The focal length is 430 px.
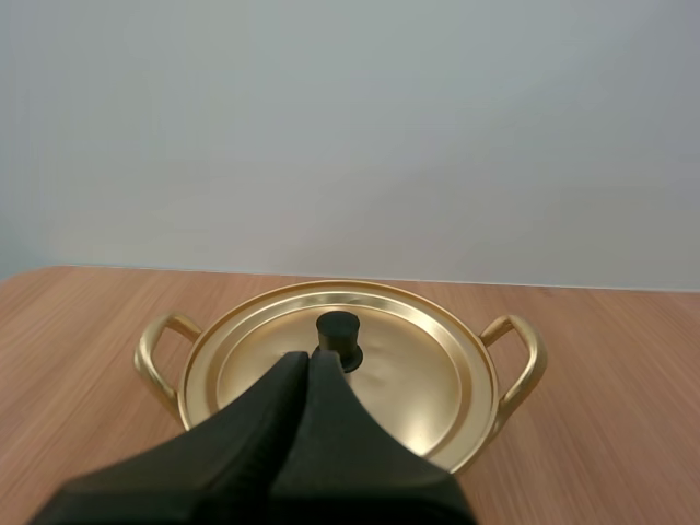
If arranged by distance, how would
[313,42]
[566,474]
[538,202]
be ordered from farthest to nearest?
[538,202] → [313,42] → [566,474]

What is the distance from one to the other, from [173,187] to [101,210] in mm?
84

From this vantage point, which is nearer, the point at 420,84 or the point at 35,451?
the point at 35,451

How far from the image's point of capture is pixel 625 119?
0.372m

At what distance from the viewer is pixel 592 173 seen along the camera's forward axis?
0.395m

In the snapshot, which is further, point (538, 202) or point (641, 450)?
point (538, 202)

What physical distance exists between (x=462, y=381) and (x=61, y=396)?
0.914ft

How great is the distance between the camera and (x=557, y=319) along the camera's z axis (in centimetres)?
40.0

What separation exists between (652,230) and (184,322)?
0.437 m

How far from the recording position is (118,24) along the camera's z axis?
0.344 m

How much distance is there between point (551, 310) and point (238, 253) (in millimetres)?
321

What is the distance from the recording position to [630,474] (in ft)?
0.851

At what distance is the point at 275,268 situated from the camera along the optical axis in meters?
0.454

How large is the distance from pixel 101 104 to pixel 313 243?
22.9 cm

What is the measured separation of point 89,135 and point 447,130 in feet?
1.080

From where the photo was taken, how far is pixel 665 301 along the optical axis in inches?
17.10

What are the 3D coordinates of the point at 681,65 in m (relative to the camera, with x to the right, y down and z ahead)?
(0.270, -0.164, 0.352)

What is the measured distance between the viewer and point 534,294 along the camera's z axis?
0.439m

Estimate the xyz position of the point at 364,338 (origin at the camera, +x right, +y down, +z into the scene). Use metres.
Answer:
(0.004, 0.045, 0.252)

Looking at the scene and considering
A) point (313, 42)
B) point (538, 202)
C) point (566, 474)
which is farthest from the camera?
point (538, 202)

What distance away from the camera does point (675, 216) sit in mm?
414

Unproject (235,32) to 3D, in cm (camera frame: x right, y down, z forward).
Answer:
(-10.0, -18.8, 34.5)

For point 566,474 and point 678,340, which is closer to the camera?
point 566,474
